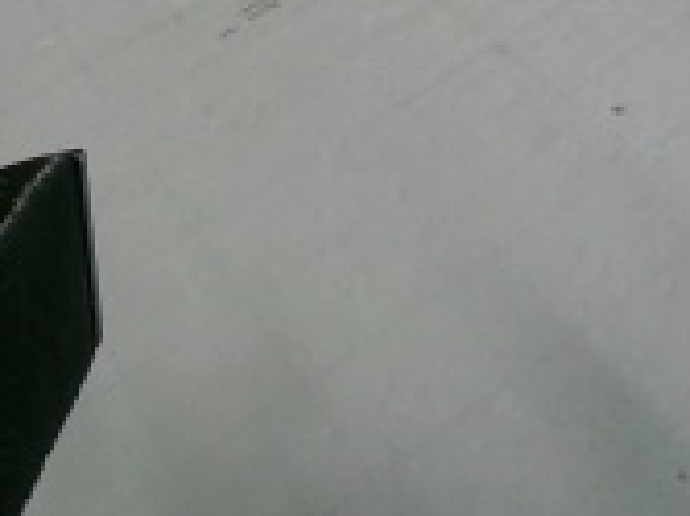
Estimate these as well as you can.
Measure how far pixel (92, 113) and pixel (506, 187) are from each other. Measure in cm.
8.8

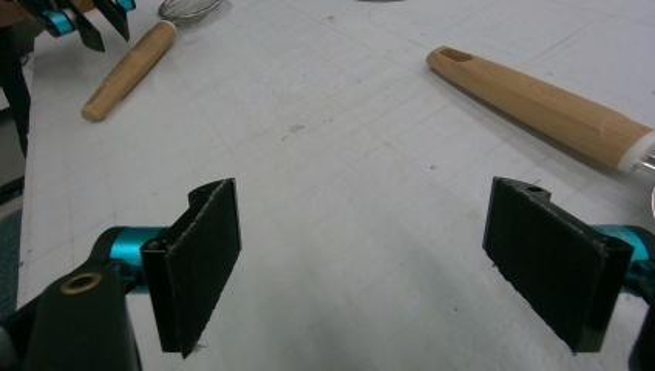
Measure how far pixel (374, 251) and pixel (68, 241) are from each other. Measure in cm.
16.1

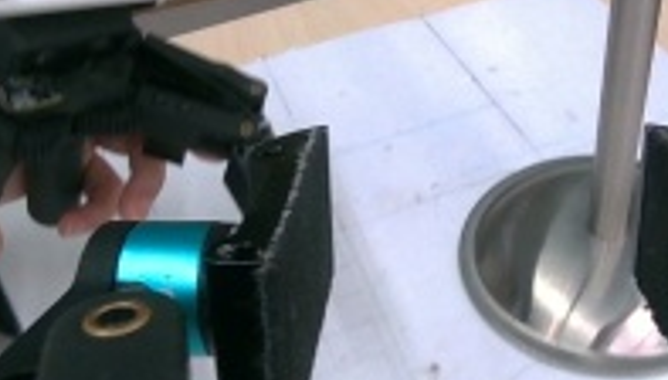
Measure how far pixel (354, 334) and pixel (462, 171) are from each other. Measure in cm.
12.6

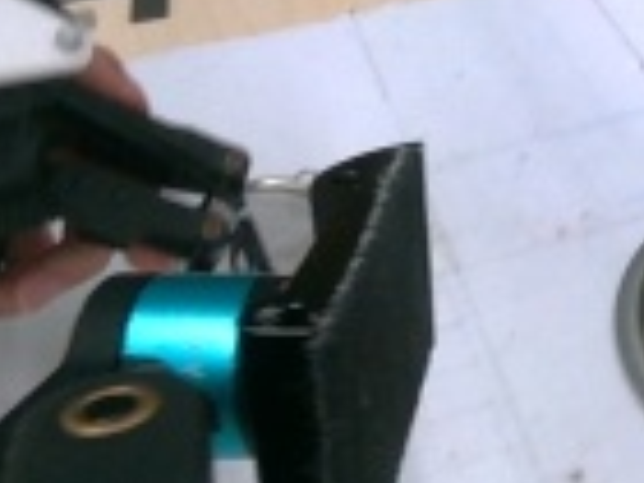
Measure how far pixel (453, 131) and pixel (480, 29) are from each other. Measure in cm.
8.2

